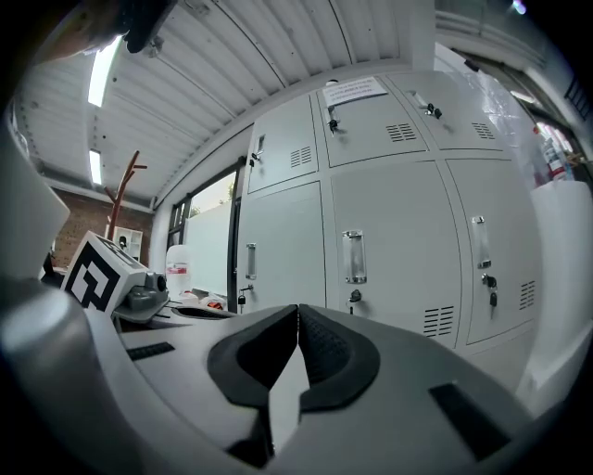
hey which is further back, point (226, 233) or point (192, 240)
point (192, 240)

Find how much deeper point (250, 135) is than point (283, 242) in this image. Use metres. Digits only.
1.05

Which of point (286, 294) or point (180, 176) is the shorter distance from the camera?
point (286, 294)

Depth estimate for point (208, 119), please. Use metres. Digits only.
1.29

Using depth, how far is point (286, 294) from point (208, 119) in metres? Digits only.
2.20

